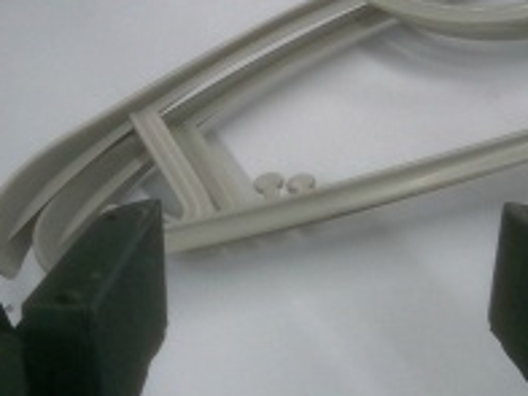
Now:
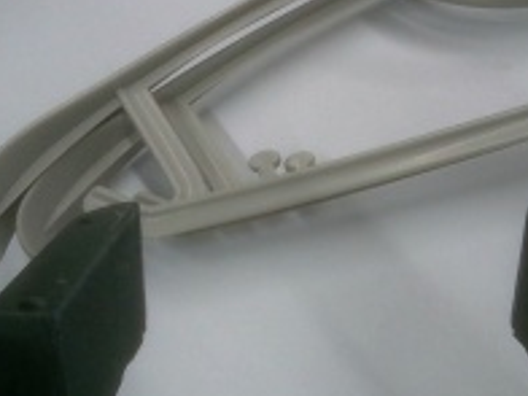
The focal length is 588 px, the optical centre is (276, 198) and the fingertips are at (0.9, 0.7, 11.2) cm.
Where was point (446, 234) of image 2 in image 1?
[440, 251]
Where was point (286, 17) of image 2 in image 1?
[289, 46]
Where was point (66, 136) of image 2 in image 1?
[82, 155]
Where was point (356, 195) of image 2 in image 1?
[355, 215]
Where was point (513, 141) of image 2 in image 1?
[503, 165]
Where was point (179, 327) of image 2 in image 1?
[187, 337]
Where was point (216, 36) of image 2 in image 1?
[223, 63]
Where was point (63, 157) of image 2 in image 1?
[78, 175]
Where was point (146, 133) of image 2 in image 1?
[156, 154]
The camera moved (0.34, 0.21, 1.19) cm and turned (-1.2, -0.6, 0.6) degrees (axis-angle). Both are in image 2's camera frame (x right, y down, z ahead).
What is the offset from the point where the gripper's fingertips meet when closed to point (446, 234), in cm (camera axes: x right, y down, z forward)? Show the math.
In image 1: (440, 251)
Lens distortion: small
Without the rotation = (440, 251) rotated by (1.2, 0.6, -0.6) degrees = (447, 237)
Disparity in y = 237 - 234 = 3 px, too small to triangulate
Estimated depth: about 18.5 cm
Right of the camera = (x - centre x) * depth / focal length = (446 - 276) * 18.5 / 588 = 5.3 cm
Down from the camera = (y - centre y) * depth / focal length = (234 - 198) * 18.5 / 588 = 1.1 cm
Offset = (right, down, depth) - fingertips = (5.3, 1.1, 18.5) - (0.9, 0.7, 11.2) = (4.4, 0.4, 7.3) cm
Between the fingers? no
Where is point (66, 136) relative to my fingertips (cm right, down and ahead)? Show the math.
In image 1: (82, 155)
Lens distortion: small
Without the rotation = (82, 155) rotated by (1.2, 0.6, -0.6) degrees = (88, 145)
Disparity in x = 88 - 66 = 22 px
Pixels from centre = 88 - 276 = -188 px
Depth = (focal length * move right - pixels from centre * move ahead) / disparity = (588 * 0.34 - (-188) * 1.19) / 22 = (199.92 - (-223.72)) / 22 = 423.64 / 22 = 19.3 cm
Right of the camera = (x - centre x) * depth / focal length = (66 - 276) * 19.3 / 588 = -6.9 cm
Down from the camera = (y - centre y) * depth / focal length = (136 - 198) * 19.3 / 588 = -2.0 cm
Offset = (right, down, depth) - fingertips = (-6.9, -2.0, 19.3) - (0.9, 0.7, 11.2) = (-7.8, -2.7, 8.1) cm
Between the fingers? no
